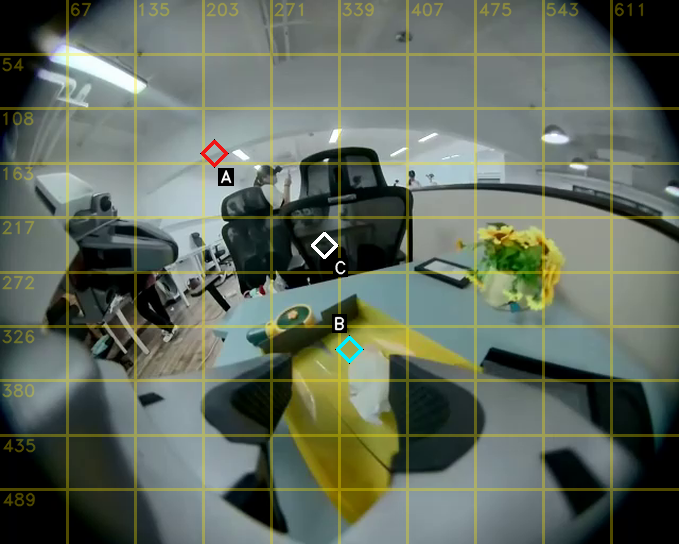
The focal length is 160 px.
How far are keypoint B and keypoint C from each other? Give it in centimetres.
That's roughly 49.4 cm.
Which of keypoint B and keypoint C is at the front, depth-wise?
The closer one is keypoint B.
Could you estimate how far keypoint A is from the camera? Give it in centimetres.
Around 166.9 cm.
